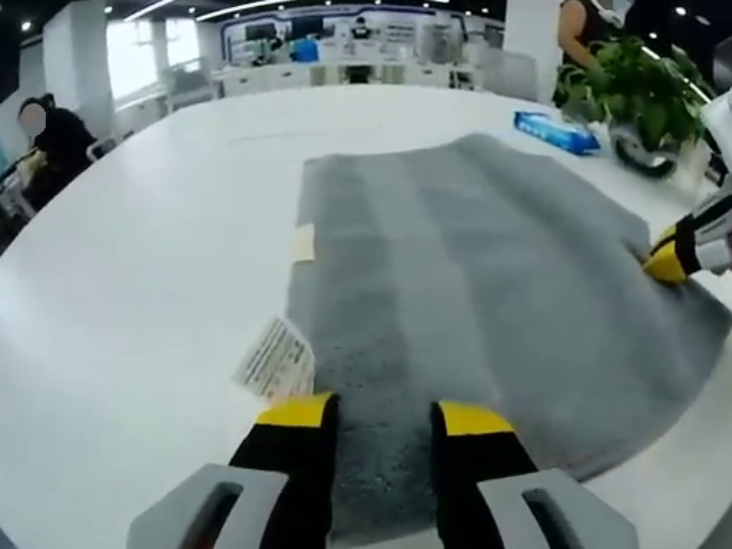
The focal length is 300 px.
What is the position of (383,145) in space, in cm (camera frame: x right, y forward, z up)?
(2.1, 37.1, 16.8)

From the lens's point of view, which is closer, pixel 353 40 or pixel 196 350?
pixel 196 350

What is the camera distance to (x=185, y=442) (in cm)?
10.4

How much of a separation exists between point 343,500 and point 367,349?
7.1 cm

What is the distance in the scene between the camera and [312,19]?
398.4cm

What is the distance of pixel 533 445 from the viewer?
9.9 cm

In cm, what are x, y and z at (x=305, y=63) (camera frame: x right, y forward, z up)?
(-59.8, 235.6, 200.2)

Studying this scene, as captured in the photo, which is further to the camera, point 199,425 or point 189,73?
point 189,73

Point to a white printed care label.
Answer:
[275,359]

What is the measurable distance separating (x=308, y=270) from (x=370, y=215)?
7.3cm

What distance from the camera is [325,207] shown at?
246mm

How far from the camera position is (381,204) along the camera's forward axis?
24.6cm

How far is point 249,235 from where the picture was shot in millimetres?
220

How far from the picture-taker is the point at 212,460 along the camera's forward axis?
0.326 feet

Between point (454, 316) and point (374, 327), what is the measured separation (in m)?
0.043

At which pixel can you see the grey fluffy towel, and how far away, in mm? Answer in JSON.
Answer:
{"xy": [482, 316], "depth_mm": 154}

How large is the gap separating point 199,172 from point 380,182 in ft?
0.766

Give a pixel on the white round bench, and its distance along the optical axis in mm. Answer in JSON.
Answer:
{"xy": [123, 316], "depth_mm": 157}

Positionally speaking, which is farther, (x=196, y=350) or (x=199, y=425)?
(x=196, y=350)

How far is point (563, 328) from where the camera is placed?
142 mm
